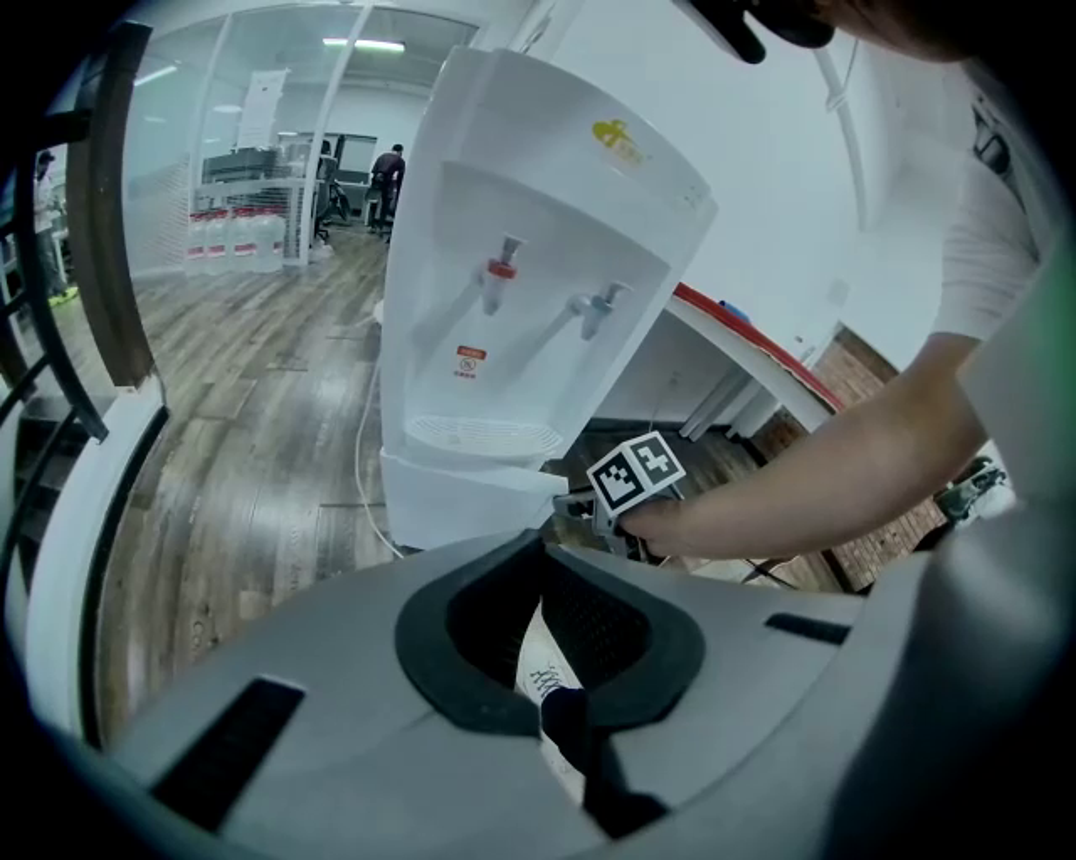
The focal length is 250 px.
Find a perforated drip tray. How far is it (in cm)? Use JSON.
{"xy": [498, 440], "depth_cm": 35.5}
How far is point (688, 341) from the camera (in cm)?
103.7
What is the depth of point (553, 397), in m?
0.375
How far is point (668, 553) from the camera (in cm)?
27.5
